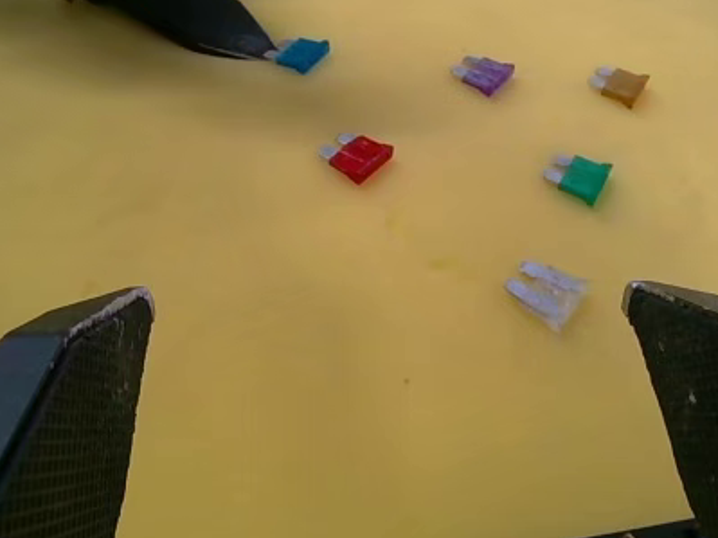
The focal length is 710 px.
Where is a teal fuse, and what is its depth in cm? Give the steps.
Pixel: (301, 53)
Edge pixels: (267, 56), (326, 56)
Span in the image = 326 - 267 = 59 px
Physical span ≈ 2.1 cm
Distance = focal length · physical span / span in the image = 710 · 2.1 / 59 = 25.3 cm
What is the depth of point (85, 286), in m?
0.176
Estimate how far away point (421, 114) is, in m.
0.234
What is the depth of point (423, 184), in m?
0.213
